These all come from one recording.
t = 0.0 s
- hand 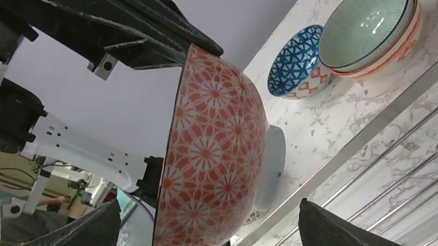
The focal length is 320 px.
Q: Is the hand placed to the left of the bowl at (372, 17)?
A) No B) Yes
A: B) Yes
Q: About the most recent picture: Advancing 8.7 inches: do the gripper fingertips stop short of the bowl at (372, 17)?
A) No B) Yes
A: B) Yes
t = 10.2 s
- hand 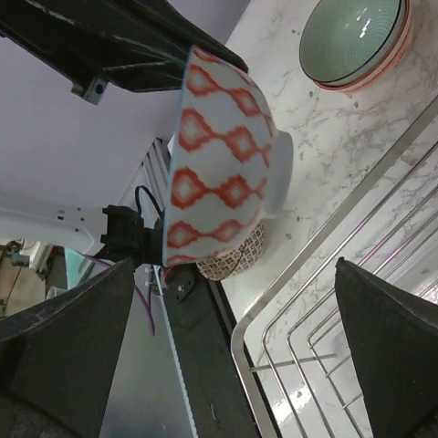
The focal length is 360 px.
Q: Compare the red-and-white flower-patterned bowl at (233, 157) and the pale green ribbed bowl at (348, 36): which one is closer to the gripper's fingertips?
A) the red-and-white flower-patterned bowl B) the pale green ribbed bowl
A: A) the red-and-white flower-patterned bowl
